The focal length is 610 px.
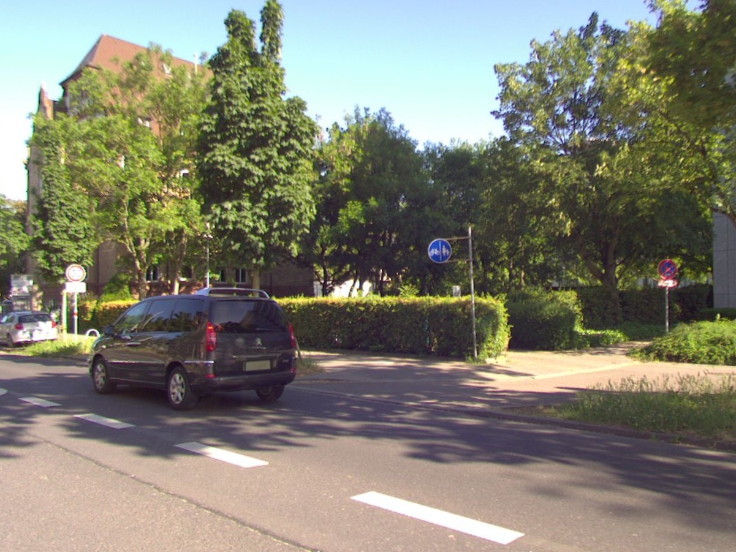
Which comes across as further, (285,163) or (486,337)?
(486,337)

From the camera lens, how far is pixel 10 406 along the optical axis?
388 inches

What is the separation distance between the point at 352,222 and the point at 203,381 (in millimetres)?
26280

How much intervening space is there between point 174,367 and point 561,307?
13886 mm

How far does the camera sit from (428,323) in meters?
16.2

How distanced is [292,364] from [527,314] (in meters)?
13.1

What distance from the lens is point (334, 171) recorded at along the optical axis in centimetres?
4279

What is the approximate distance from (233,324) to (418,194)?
33.3 m

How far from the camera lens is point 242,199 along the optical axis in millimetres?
14230

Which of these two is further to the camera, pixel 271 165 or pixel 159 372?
pixel 271 165

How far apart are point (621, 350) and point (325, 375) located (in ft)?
47.7

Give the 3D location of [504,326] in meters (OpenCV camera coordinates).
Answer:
(3.61, 1.30, 15.86)

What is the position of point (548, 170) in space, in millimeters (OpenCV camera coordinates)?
(7261, -4124, 24076)

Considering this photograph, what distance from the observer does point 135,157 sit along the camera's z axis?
32.2 m

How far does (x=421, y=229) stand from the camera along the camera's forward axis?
38.2m

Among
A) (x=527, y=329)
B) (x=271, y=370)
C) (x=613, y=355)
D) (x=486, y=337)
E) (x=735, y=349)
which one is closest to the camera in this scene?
(x=271, y=370)

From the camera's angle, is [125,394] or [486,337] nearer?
[125,394]

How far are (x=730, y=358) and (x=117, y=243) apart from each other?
34101 millimetres

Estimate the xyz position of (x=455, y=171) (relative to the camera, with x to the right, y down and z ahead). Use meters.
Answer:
(7.05, -8.10, 48.71)

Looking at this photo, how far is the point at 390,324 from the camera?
17.1m

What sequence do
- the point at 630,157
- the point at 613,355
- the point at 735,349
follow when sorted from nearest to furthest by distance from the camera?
the point at 735,349, the point at 613,355, the point at 630,157

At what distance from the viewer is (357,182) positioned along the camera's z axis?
122 feet

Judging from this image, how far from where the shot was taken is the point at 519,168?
1107 inches
